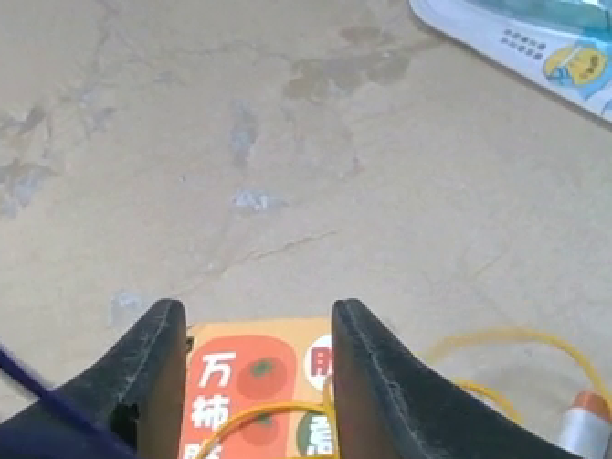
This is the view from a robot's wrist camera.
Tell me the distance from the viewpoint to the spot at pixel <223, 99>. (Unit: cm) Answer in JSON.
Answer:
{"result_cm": 37.8}
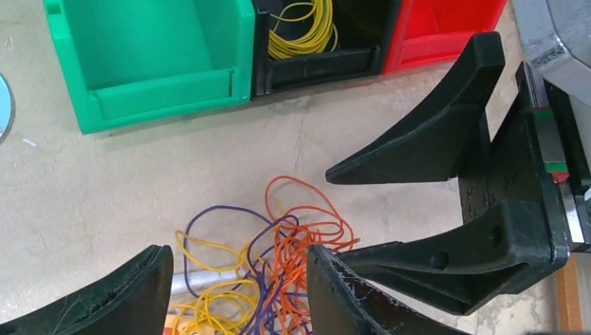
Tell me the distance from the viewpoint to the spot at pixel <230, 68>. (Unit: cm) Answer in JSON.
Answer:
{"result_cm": 28.5}
